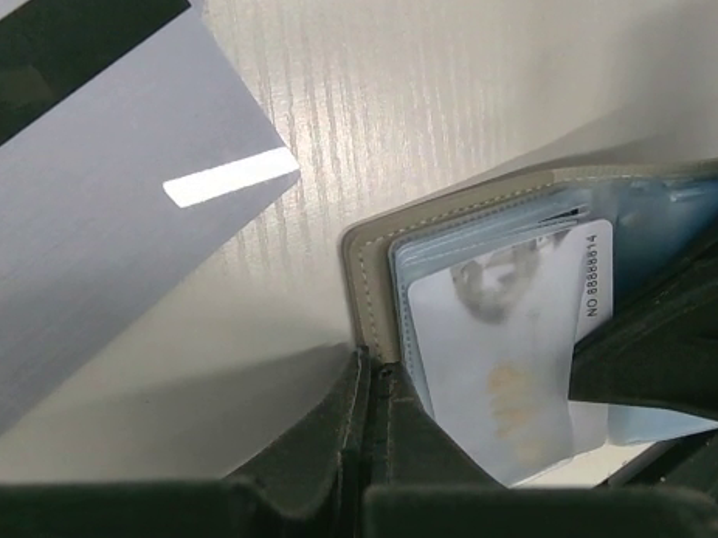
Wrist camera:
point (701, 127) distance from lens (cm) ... 19
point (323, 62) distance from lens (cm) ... 12
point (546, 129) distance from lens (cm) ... 16
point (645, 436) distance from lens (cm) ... 18
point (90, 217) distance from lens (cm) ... 11
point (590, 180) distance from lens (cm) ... 15
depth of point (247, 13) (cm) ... 11
